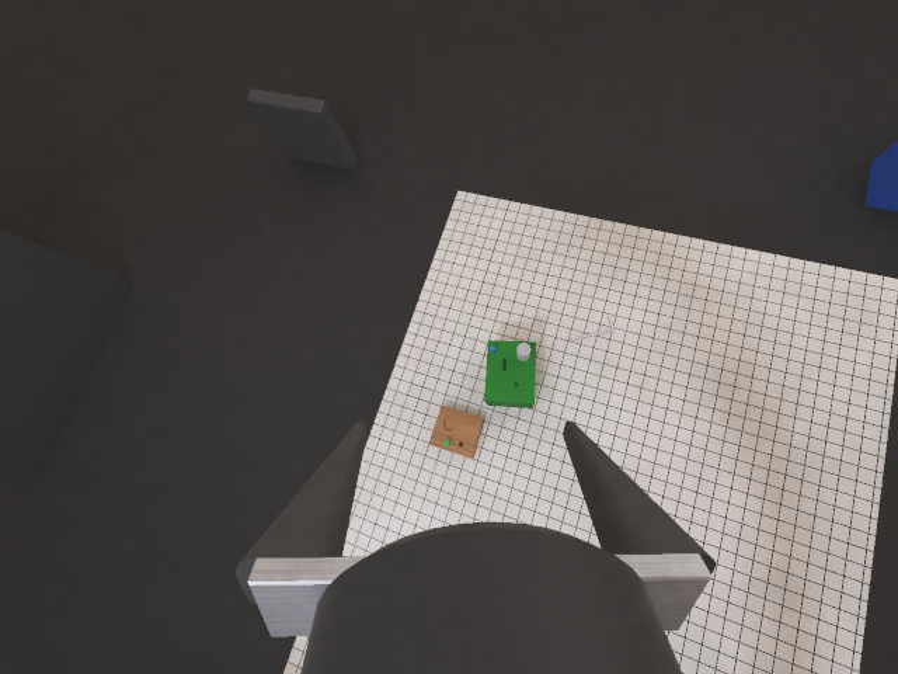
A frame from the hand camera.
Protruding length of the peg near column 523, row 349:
1.3 inches
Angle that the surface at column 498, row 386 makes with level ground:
0°
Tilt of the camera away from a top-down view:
17°
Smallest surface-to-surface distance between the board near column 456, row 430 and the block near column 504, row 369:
0.8 inches
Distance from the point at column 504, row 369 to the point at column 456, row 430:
4.4 inches
